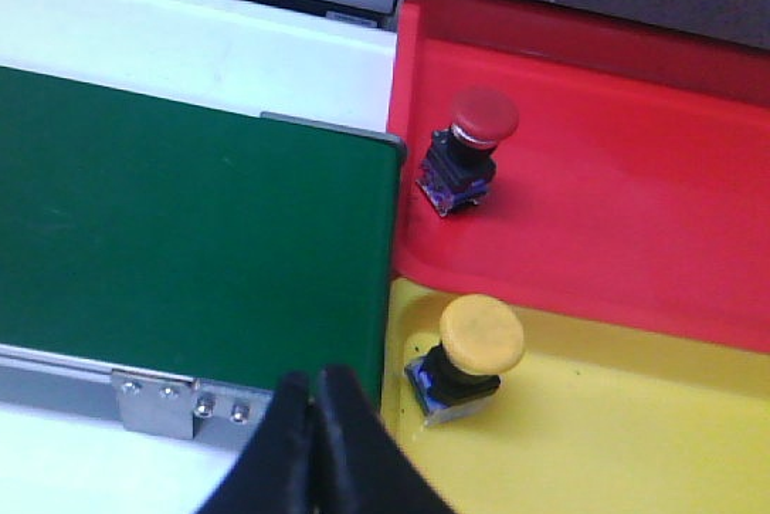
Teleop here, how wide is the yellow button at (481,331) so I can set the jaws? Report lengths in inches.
Close to 1.4 inches.
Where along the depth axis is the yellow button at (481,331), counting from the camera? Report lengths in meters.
The yellow button at (481,331) sits about 0.303 meters away.
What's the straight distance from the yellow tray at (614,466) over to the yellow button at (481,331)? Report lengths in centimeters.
approx 12.0 centimeters
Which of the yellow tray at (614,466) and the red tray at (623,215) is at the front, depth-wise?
The yellow tray is the nearer one.
